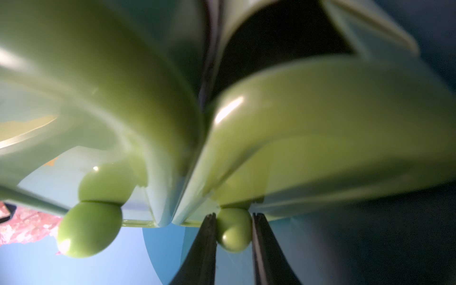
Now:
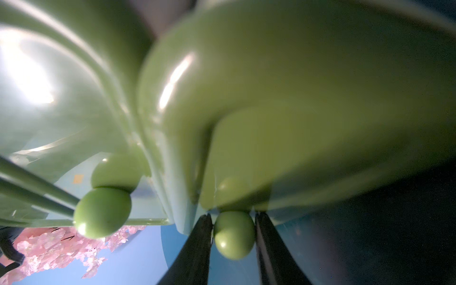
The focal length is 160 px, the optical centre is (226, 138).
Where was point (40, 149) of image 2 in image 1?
moved
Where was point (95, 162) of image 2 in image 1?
moved
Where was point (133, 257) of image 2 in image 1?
hidden
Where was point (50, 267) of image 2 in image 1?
[26, 238]
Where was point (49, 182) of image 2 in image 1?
moved
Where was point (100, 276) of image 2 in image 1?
hidden
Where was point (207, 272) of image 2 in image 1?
on the gripper
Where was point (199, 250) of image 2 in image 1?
on the gripper
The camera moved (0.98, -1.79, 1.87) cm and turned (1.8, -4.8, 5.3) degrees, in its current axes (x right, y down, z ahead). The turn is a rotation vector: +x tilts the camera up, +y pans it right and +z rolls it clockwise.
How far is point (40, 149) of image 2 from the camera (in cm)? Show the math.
Match in image 1: it moved, so can't triangulate
Estimated depth ≈ 5.5 cm
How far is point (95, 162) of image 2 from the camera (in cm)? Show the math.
Match in image 1: it moved, so can't triangulate
Estimated depth ≈ 6.2 cm
